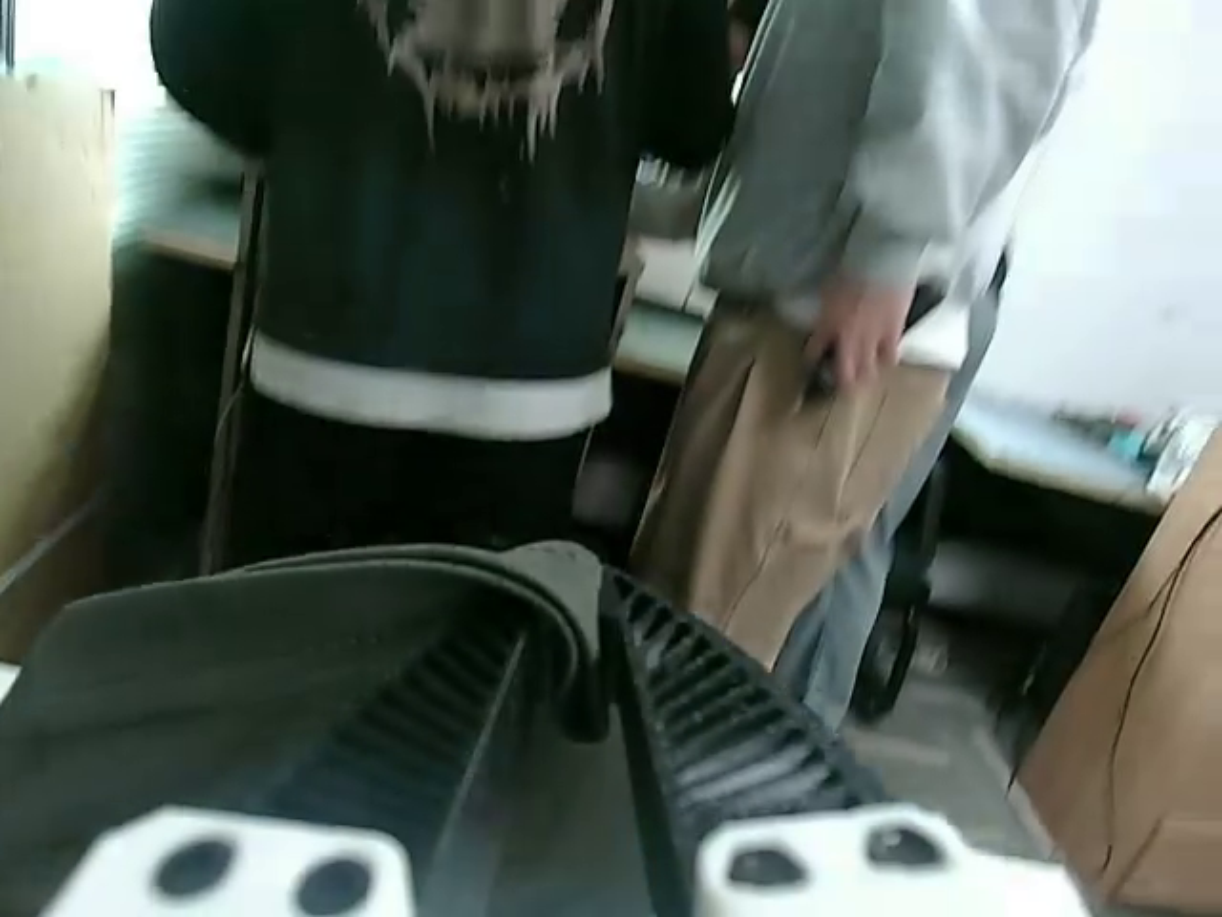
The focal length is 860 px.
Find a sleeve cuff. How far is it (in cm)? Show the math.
Position in the image: (881, 256)
Opposite edges: (846, 241), (920, 266)
Size in the image = sqrt((920 - 846)**2 + (266 - 241)**2) = 78 px
True size ~ 7.3 cm
Depth = focal length * true size / size in the image = 860 * 7.3 / 78 = 80.5 cm
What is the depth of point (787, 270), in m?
0.900
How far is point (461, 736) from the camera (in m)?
0.094
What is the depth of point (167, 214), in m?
1.678
